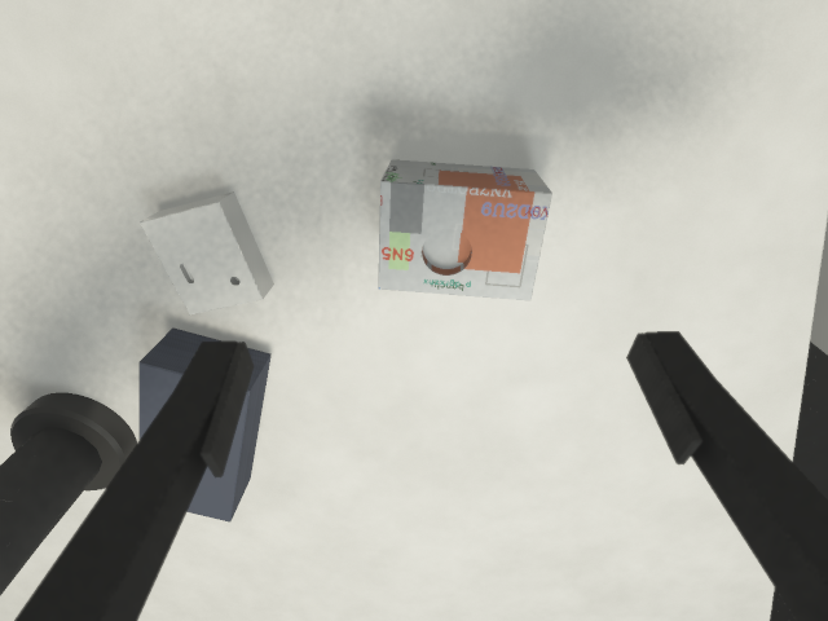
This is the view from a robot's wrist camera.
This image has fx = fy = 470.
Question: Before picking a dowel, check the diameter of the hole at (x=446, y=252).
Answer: 0.025 meters

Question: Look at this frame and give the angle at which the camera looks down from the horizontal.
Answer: 61°

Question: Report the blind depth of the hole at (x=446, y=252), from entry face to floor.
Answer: 0.008 meters

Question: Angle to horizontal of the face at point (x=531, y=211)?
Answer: 0°

